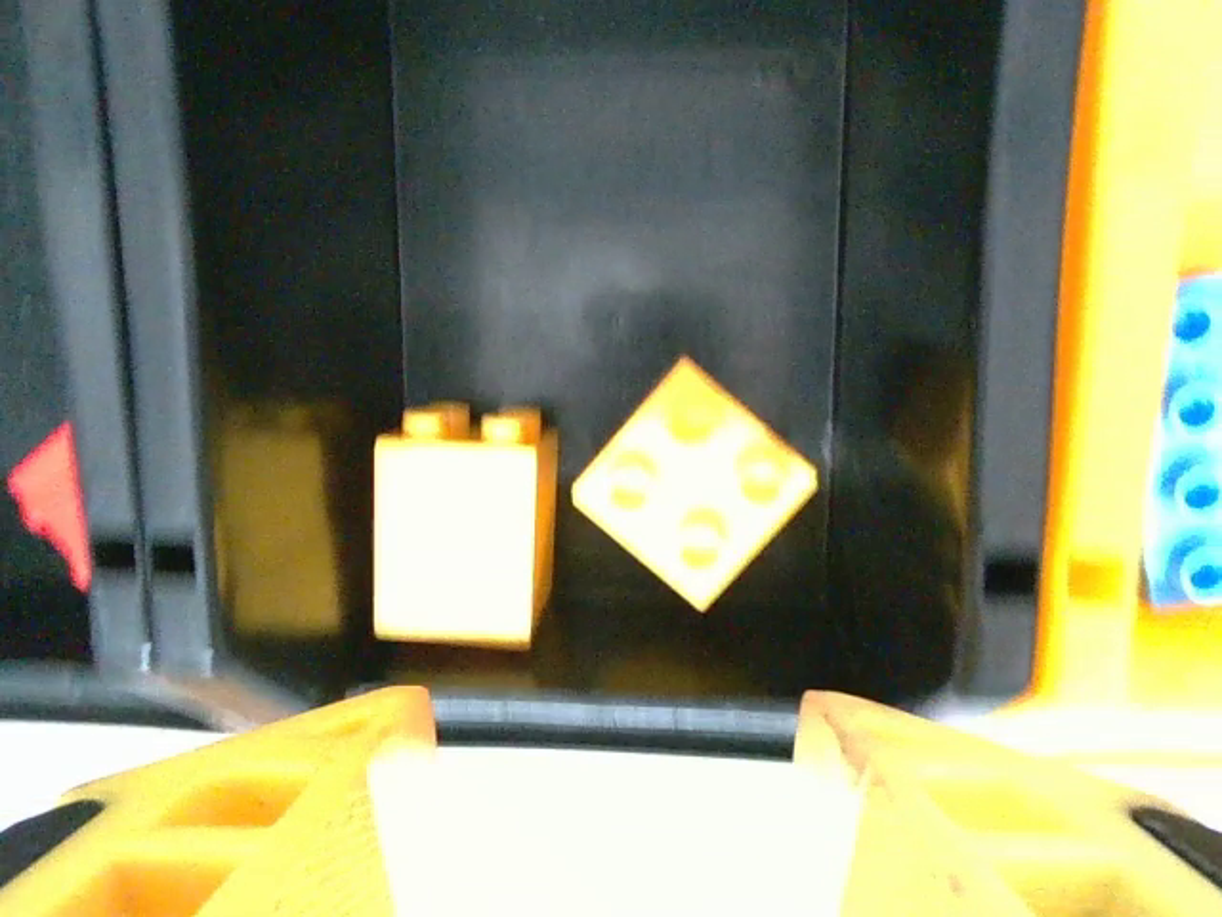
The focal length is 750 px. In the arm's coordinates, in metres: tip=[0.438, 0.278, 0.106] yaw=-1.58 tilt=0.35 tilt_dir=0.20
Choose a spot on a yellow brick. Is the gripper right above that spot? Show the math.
Yellow brick: pixel (694, 486)
Going straight down, the gripper lands at: (643, 560)
Offset right in the picture ≈ 0.010 m
Offset up in the picture ≈ 0.024 m
Picture right, in the arm's axes = (cos(yaw), sin(yaw)) = (cos(-1.58), sin(-1.58)) = (-0.009, -1.000)
Picture up, in the arm's axes = (-sin(yaw), cos(yaw)) = (1.000, -0.009)
Move = offset right × picture right + offset up × picture up = 0.010 × (-0.009, -1.000) + 0.024 × (1.000, -0.009) = (0.024, -0.010) m
Goal = tip + move = (0.438, 0.278) + (0.024, -0.010) = (0.462, 0.268) m
Length of the move = √(0.024² + (-0.010)²) = 0.026 m
Lined up (within 0.02 m)? 0.026 ≥ 0.02, so no
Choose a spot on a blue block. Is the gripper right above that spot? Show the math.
Blue block: pixel (1180, 539)
Going straight down, the gripper lands at: (643, 560)
Offset right in the picture ≈ 0.105 m
Offset up in the picture ≈ 0.012 m
Picture right, in the arm's axes = (cos(yaw), sin(yaw)) = (cos(-1.58), sin(-1.58)) = (-0.009, -1.000)
Picture up, in the arm's axes = (-sin(yaw), cos(yaw)) = (1.000, -0.009)
Move = offset right × picture right + offset up × picture up = 0.105 × (-0.009, -1.000) + 0.012 × (1.000, -0.009) = (0.011, -0.105) m
Goal = tip + move = (0.438, 0.278) + (0.011, -0.105) = (0.449, 0.173) m
Length of the move = √(0.011² + (-0.105)²) = 0.106 m
Lined up (within 0.02 m)? 0.106 ≥ 0.02, so no
